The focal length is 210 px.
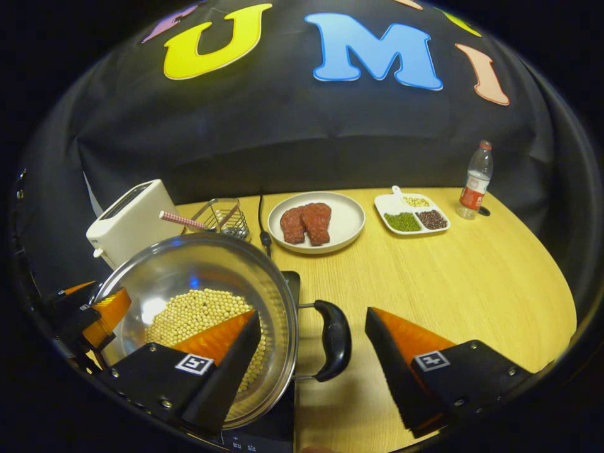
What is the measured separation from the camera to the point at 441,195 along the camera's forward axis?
0.49 metres

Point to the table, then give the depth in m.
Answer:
(472, 283), 0.248 m

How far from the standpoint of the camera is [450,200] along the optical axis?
18.23 inches

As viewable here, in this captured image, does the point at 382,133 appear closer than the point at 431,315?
No

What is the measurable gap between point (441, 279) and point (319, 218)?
0.28m

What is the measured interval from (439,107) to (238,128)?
53.7cm

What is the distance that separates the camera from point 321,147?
479mm

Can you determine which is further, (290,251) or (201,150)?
(201,150)

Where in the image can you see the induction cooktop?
[289, 283]

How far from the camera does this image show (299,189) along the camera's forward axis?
0.57 meters

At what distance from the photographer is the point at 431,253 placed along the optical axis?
0.33 metres

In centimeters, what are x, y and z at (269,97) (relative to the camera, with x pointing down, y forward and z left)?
(-35.0, 39.1, 8.1)

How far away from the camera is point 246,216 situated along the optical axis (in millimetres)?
497

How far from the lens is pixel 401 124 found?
1.348 ft

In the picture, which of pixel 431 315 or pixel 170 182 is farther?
pixel 170 182

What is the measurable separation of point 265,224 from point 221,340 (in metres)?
0.38

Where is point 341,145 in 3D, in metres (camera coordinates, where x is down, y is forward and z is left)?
(-0.233, 0.471, -0.100)

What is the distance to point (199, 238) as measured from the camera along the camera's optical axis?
241 mm

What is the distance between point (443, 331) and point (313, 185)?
1.634 feet
